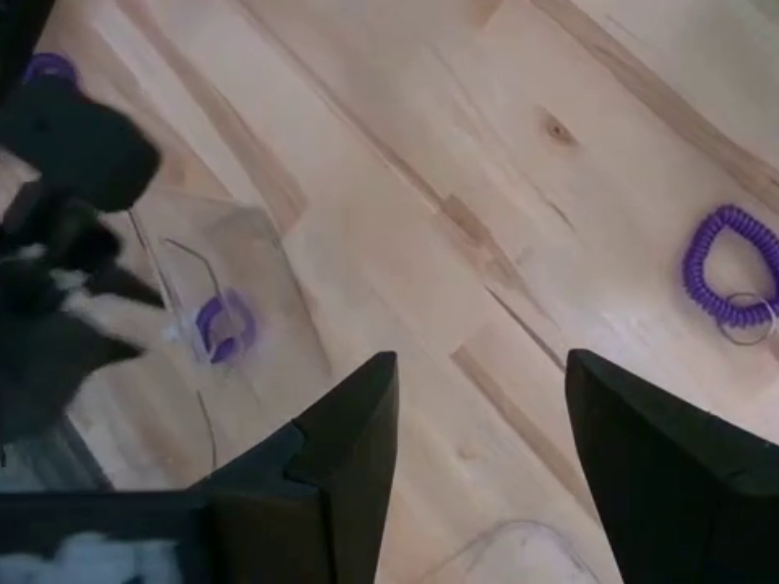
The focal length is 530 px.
the purple keychain at pixel (739, 317) from gripper fingertips (centimeters) = 18
